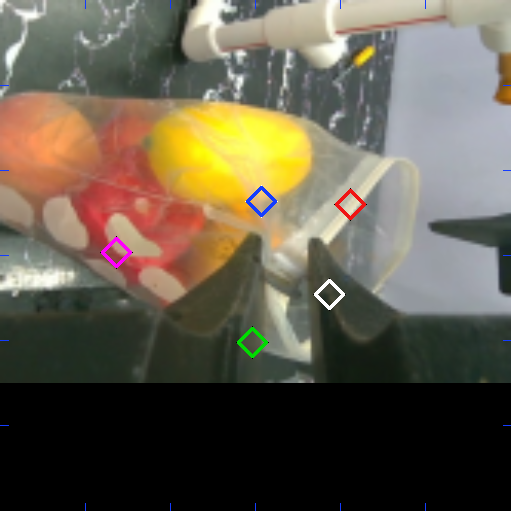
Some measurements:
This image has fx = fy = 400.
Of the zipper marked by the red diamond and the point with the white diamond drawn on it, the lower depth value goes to the point with the white diamond drawn on it.
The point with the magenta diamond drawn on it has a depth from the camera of 0.184 meters.
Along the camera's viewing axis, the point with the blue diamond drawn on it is 0.155 meters out.
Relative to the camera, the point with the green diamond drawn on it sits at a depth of 0.081 meters.
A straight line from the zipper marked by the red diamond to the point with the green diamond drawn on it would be 0.087 meters long.
